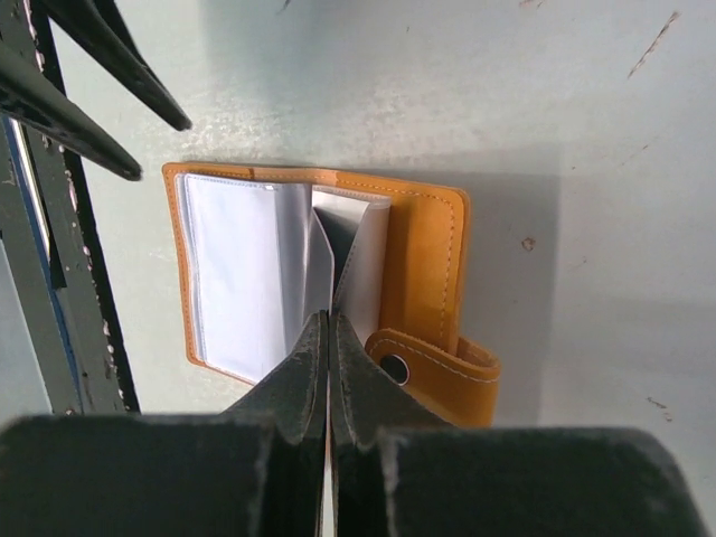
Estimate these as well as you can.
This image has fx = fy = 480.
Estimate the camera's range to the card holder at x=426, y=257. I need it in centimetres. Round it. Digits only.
14
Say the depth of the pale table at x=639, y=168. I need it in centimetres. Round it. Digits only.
13
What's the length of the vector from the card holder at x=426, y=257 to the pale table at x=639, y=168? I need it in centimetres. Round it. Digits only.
6
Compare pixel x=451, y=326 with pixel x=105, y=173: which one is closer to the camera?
pixel x=451, y=326
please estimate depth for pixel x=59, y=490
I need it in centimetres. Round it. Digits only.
3
